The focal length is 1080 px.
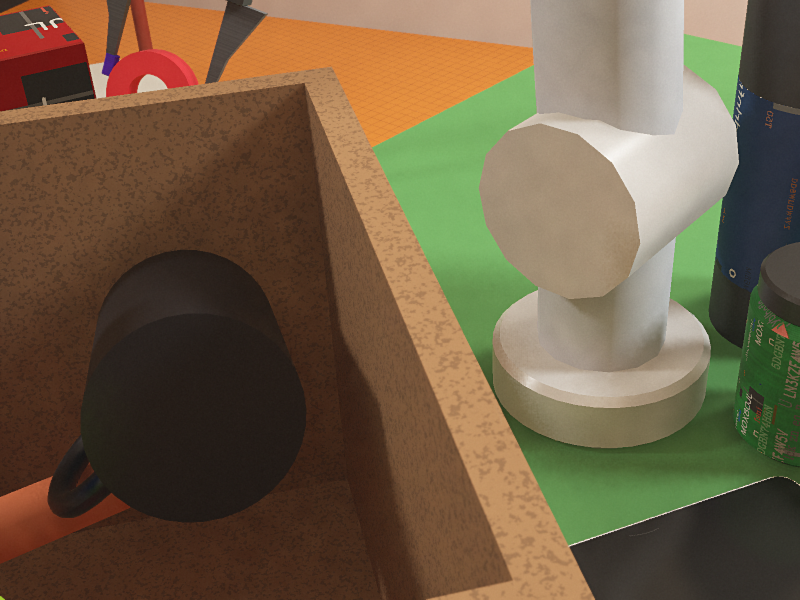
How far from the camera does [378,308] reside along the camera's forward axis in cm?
33.7

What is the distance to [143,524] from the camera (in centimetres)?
53.8

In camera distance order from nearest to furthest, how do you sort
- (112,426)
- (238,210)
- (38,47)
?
(112,426)
(238,210)
(38,47)

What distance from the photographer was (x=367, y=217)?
1.120ft

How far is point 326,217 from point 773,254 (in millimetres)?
235

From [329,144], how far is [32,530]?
0.640ft

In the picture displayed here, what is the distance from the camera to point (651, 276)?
542 millimetres

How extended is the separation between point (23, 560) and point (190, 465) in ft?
0.648

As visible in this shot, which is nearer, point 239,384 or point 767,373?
point 239,384

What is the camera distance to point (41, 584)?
0.508m

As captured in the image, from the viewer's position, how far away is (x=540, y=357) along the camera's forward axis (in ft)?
1.910

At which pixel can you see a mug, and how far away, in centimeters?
(184, 395), 36.6 centimeters

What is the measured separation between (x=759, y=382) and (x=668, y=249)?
0.080 metres

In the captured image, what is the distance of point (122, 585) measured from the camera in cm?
50.5

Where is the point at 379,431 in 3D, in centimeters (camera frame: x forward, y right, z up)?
(38.9, -0.7, -4.7)

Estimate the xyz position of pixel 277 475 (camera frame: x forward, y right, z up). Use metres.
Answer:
(0.381, -0.043, -0.062)

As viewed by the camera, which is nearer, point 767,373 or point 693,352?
point 767,373

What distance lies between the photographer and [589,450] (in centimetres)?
57.0
